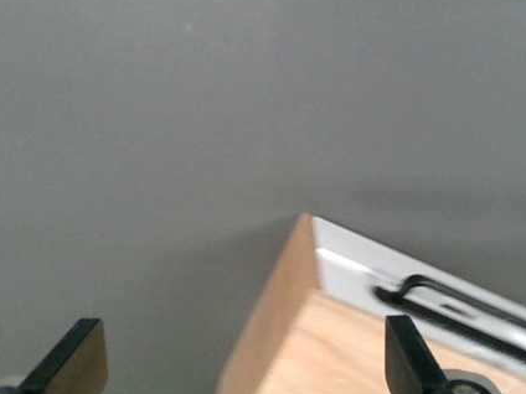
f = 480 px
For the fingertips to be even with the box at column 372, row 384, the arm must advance 0.22 m.
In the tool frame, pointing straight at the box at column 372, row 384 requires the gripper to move down.
